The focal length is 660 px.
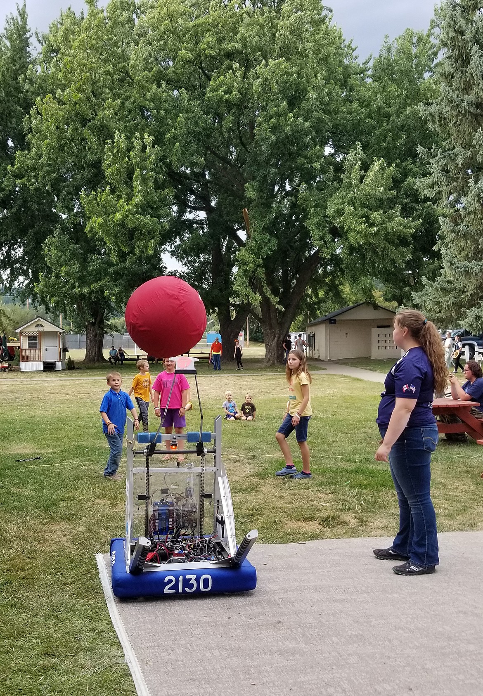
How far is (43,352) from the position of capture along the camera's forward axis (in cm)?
3406

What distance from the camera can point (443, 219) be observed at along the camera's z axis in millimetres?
22312

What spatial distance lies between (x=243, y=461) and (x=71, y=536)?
13.0ft

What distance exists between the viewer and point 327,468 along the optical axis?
883cm

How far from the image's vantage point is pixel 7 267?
1521 inches

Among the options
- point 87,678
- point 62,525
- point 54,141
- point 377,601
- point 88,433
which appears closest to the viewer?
point 87,678

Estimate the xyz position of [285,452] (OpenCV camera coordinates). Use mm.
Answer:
(554, 1330, 8383)

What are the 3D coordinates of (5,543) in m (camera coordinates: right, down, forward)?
(-2.04, 1.69, 5.70)

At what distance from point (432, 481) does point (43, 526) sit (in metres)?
4.56

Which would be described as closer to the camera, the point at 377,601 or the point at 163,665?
the point at 163,665

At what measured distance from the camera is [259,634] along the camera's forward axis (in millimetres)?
3885

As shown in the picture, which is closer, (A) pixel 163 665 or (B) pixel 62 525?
(A) pixel 163 665

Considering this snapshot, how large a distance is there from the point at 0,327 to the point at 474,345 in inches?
926

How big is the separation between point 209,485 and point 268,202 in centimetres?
2720

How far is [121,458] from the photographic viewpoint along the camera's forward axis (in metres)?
9.91

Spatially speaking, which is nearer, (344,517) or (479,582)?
(479,582)

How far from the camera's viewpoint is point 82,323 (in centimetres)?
3962

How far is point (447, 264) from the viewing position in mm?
22547

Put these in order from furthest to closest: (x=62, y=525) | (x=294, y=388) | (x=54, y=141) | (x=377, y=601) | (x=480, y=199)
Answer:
1. (x=54, y=141)
2. (x=480, y=199)
3. (x=294, y=388)
4. (x=62, y=525)
5. (x=377, y=601)

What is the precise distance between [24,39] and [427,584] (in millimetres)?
39707

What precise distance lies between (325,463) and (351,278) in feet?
74.6

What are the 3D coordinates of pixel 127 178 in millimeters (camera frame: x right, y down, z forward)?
(-5127, -7630, 29625)

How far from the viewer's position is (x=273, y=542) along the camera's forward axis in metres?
5.78
